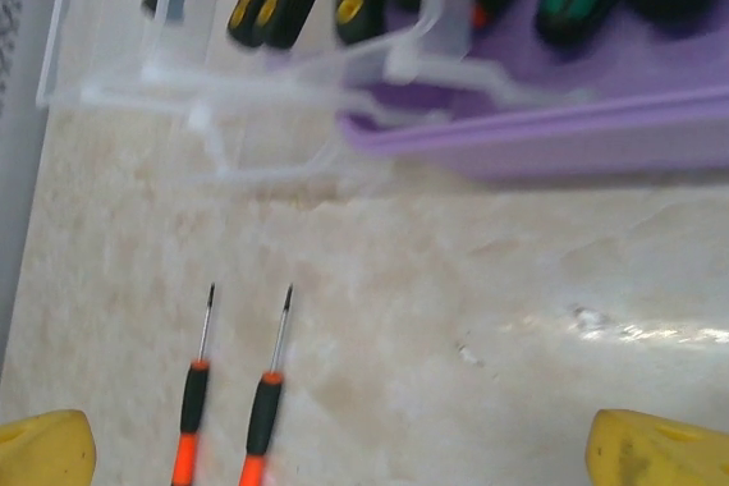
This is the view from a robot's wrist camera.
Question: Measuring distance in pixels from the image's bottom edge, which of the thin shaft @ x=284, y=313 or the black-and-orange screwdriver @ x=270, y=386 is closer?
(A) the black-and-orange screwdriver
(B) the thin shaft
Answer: A

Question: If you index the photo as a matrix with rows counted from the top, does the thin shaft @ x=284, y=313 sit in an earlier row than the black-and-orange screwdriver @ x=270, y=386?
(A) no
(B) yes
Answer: B

